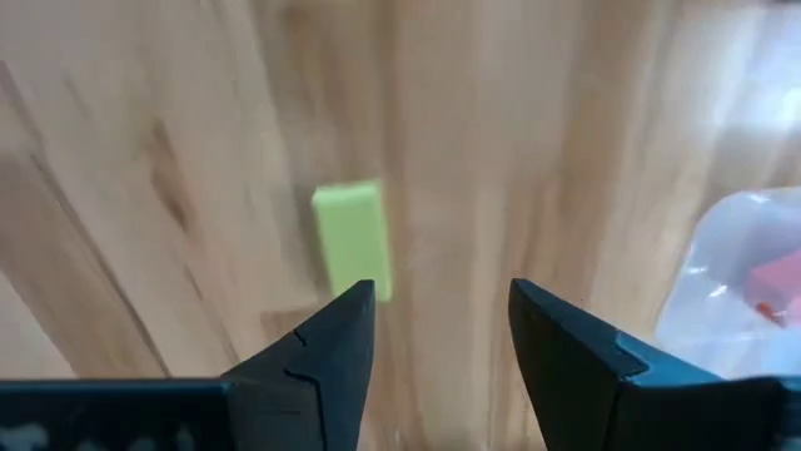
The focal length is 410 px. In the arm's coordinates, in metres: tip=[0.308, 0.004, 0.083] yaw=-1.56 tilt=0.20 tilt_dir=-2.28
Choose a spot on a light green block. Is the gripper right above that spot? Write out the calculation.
Light green block: pixel (346, 204)
Spot straight below the gripper: (399, 170)
Error right in the image ≈ -0.026 m
Error up in the image ≈ -0.010 m
Image right, in the arm's axes = (cos(yaw), sin(yaw)) = (cos(-1.56), sin(-1.56)) = (0.011, -1.000)
Image up, in the arm's axes = (-sin(yaw), cos(yaw)) = (1.000, 0.011)
Move = error right × image right + error up × image up = -0.026 × (0.011, -1.000) + (-0.010) × (1.000, 0.011) = (-0.010, 0.026) m
Target = tip + move = (0.308, 0.004) + (-0.010, 0.026) = (0.298, 0.030) m
Distance to move = √((-0.010)² + 0.026²) = 0.028 m
Lined up (within 0.02 m)? 0.028 ≥ 0.02, so no
